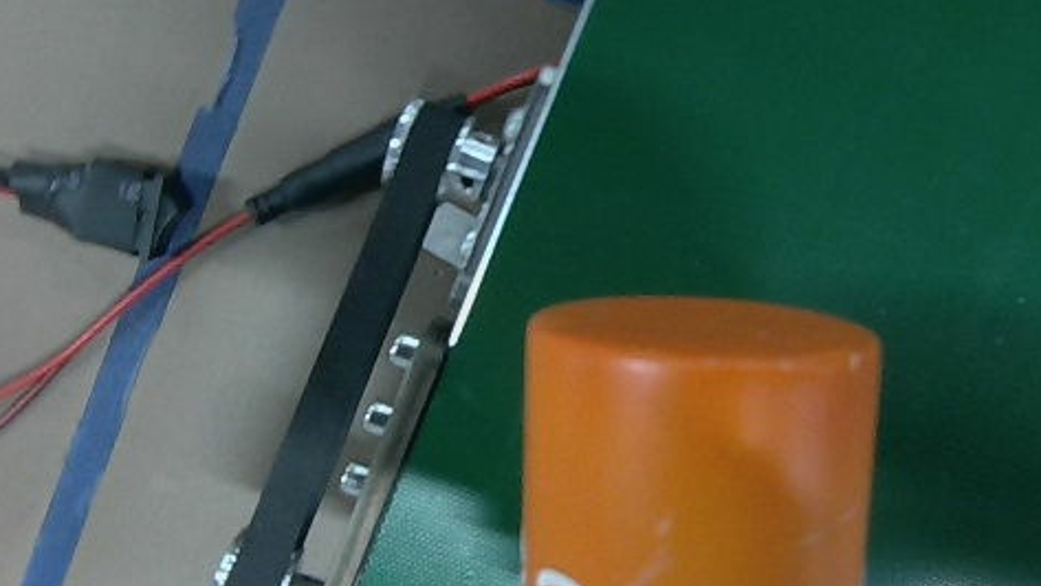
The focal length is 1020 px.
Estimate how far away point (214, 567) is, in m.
0.279
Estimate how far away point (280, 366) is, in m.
0.270
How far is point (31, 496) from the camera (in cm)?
27.2
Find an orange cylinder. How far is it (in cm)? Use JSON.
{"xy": [700, 430], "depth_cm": 11.7}
